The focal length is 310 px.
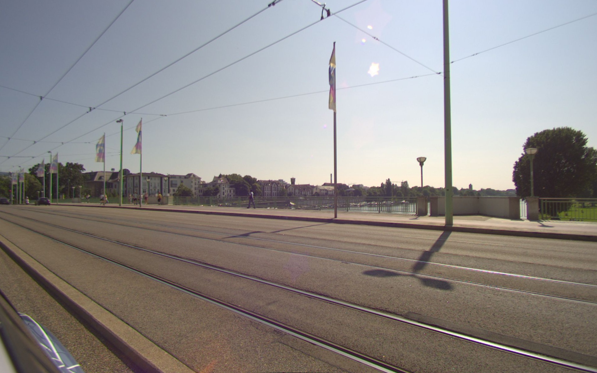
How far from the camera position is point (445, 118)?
1376cm

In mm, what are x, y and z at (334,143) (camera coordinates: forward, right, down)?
(17690, 2301, -2319)

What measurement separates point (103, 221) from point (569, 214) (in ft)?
76.9

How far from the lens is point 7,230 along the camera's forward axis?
12.1 meters

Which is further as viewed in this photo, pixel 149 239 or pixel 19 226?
pixel 19 226

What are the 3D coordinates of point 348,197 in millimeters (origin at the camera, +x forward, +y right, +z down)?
(22319, 3931, 846)

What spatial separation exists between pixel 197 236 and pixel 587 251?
1077 cm

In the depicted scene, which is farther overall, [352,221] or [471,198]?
[471,198]

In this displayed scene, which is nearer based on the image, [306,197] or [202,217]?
[202,217]

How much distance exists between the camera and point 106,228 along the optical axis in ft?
41.3

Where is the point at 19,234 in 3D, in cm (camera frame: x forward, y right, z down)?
(1085, -962, 167)

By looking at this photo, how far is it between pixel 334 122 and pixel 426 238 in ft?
30.7

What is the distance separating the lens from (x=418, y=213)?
1881cm

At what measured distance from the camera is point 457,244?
885cm

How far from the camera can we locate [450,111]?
45.1ft

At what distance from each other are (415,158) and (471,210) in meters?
4.38

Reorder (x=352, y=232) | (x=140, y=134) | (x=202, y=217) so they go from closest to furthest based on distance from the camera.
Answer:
(x=352, y=232) → (x=202, y=217) → (x=140, y=134)

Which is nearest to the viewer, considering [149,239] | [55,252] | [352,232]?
[55,252]

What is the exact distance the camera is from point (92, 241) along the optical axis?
9.07 meters

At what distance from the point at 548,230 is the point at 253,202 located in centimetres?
2161

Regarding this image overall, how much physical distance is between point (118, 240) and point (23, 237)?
3.72m

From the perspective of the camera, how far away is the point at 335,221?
16813 mm

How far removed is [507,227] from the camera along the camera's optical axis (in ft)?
40.7
